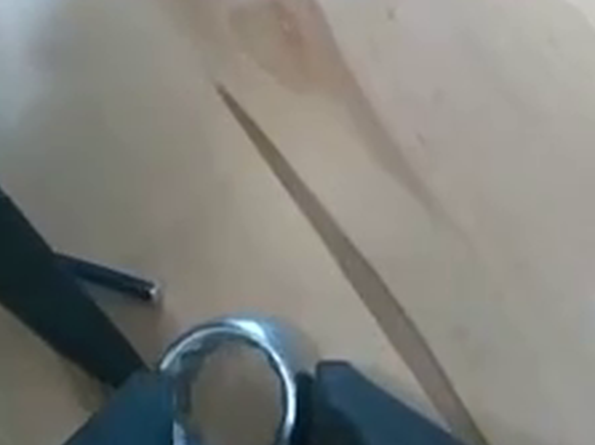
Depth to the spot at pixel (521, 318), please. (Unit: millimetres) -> Estimated at 108 mm.
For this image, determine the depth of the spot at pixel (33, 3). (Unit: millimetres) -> Roughly 160 mm from the viewpoint.
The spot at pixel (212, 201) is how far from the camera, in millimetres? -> 130 mm from the camera.
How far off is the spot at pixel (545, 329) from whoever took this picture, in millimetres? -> The spot at pixel (545, 329) sits about 106 mm away.
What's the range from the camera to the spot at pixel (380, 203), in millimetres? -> It's about 120 mm away.
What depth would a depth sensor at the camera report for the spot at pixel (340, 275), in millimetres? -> The depth is 118 mm.
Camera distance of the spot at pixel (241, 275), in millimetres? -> The depth is 124 mm.
